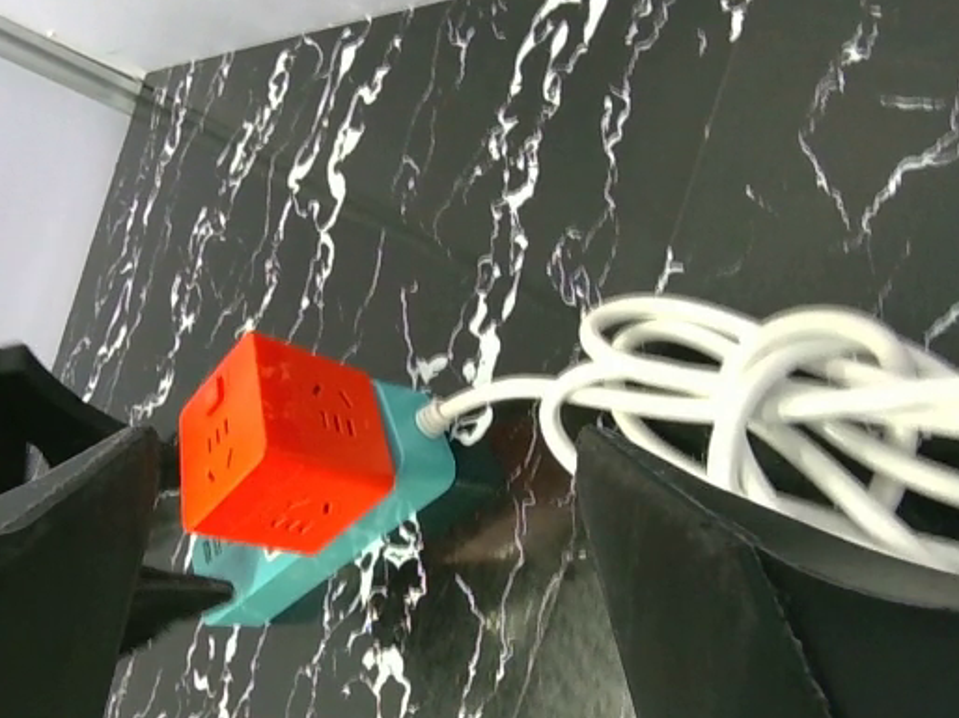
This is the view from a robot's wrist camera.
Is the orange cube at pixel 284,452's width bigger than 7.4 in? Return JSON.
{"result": false}
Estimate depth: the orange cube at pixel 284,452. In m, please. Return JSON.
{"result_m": 0.249}
